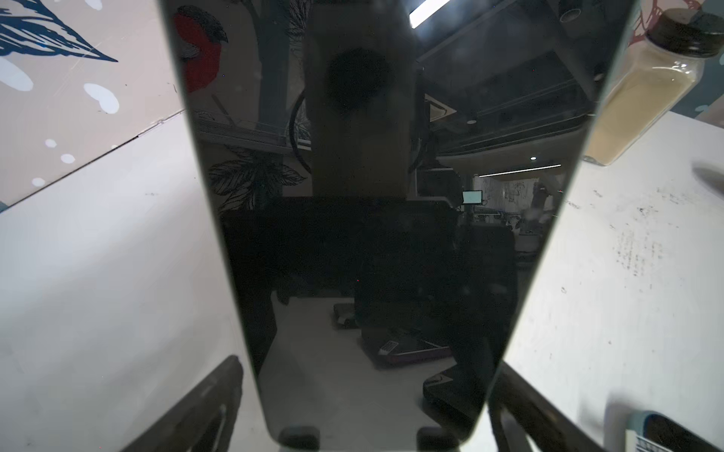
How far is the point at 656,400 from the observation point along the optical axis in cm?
14.4

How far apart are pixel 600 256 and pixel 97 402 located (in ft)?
1.108

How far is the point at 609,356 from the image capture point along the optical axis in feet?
0.512

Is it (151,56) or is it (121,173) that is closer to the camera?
(121,173)

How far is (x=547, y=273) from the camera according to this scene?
0.185 meters

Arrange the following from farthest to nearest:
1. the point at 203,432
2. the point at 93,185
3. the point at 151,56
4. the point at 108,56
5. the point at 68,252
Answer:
the point at 151,56 > the point at 108,56 > the point at 93,185 > the point at 68,252 > the point at 203,432

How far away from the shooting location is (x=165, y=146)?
0.246m

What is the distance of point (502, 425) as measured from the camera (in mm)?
82

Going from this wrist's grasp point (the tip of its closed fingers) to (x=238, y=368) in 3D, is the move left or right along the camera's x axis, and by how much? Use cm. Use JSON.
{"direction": "left", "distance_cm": 4.5}

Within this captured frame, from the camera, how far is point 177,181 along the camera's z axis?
223mm

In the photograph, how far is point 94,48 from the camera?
9.12 inches

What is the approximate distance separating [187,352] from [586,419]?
229mm

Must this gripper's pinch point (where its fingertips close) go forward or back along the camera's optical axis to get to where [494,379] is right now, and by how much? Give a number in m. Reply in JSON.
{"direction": "back", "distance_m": 0.021}

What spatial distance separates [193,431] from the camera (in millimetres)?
69

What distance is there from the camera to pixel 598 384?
0.148m

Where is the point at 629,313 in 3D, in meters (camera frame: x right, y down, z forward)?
(0.182, 0.059, 0.171)

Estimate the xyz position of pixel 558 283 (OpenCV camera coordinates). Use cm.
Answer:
(14.1, 4.2, 18.1)

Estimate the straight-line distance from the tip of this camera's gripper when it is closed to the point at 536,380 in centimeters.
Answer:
12.1

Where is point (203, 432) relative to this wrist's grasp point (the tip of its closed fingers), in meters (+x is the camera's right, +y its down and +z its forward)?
(-0.046, 0.008, -0.021)

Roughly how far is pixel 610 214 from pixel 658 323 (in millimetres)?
86

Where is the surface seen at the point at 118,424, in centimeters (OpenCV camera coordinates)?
(-12.6, 10.0, 13.2)

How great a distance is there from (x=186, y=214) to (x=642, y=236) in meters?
0.369

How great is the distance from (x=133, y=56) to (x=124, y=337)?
0.846 ft

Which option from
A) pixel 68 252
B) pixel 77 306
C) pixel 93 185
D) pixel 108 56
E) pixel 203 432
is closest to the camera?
pixel 203 432

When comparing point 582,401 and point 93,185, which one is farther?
point 93,185

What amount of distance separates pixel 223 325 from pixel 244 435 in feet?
0.189

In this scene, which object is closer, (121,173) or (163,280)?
(163,280)
